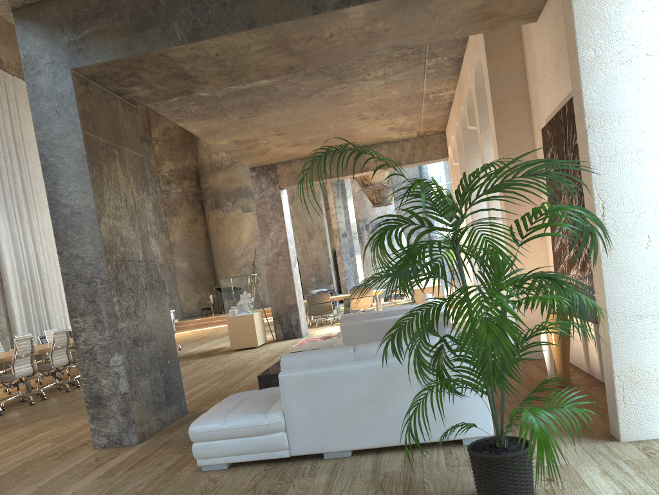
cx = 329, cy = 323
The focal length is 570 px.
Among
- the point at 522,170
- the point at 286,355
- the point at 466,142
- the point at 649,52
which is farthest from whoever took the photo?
the point at 466,142

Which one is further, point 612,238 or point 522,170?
point 612,238

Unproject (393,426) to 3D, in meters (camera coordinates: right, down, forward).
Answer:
(0.42, 0.67, 3.71)

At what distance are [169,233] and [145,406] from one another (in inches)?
912

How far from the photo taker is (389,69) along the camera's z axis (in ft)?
24.9

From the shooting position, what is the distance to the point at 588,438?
345 cm

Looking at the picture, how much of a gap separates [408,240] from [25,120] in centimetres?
1854

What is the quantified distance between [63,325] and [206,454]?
1584 cm

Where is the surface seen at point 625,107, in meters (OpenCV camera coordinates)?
(1.64, -1.20, 3.13)

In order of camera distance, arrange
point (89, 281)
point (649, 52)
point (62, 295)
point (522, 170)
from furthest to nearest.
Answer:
point (62, 295), point (89, 281), point (649, 52), point (522, 170)

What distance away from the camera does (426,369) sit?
286 cm

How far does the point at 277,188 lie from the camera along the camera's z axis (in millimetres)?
12359

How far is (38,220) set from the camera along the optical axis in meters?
17.4

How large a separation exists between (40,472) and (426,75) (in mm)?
6969

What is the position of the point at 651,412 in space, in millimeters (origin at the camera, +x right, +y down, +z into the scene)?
(1863, 509, 3271)

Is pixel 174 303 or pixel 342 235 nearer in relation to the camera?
pixel 342 235

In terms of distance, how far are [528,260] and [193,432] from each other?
4031mm

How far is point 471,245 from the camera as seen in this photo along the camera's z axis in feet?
7.87

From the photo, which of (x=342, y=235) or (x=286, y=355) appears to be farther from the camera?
(x=342, y=235)

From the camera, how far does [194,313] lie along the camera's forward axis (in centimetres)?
2758

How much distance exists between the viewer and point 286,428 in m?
3.86

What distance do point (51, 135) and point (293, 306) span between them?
7.96 meters

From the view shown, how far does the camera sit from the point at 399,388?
3.68 meters
